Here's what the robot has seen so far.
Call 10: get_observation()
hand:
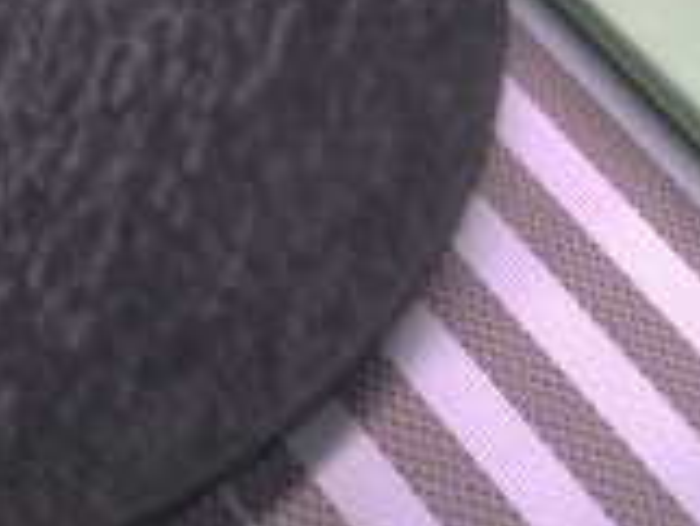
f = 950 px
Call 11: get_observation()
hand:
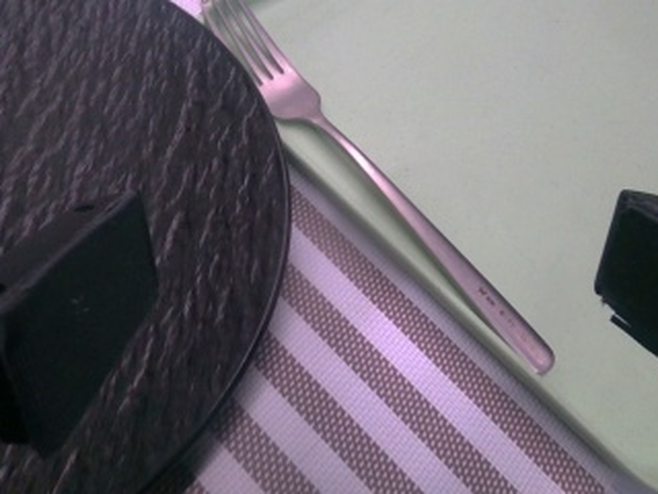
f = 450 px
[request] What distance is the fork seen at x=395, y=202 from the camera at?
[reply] Estimated at 17.5 centimeters.
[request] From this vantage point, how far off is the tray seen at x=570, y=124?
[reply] 20.8 centimeters or so.
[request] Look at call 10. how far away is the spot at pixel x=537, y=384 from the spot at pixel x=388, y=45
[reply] The distance is about 6.4 centimeters.
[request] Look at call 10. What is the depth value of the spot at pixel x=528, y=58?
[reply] I'd estimate 18.9 centimeters.
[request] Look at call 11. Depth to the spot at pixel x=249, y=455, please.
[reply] Its depth is about 14.0 centimeters.
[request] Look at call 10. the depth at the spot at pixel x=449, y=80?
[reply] Estimated at 15.9 centimeters.
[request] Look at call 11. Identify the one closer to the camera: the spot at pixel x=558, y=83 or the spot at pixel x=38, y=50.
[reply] Closer: the spot at pixel x=38, y=50
